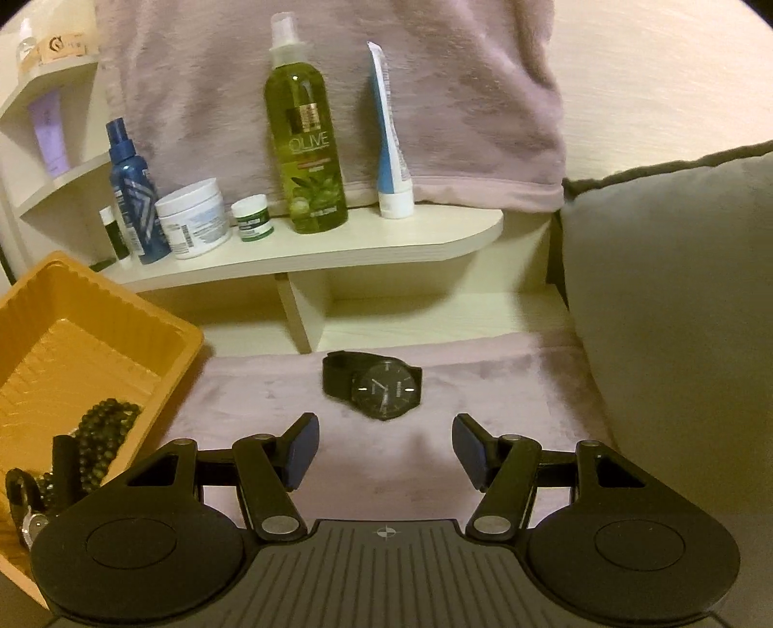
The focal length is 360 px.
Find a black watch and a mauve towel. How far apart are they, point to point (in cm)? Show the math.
Black watch: at (384, 389), depth ≈ 23.4 cm
Mauve towel: at (483, 387), depth ≈ 24.9 cm
Difference across the image ≈ 7.0 cm
Depth difference = 24.9 - 23.4 = 1.5 cm
Total distance = √(difference across the image² + depth difference²) = √(7.0² + 1.5²) = 7.2 cm
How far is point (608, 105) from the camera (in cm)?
23.6
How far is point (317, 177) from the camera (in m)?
0.242
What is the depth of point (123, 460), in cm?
18.5
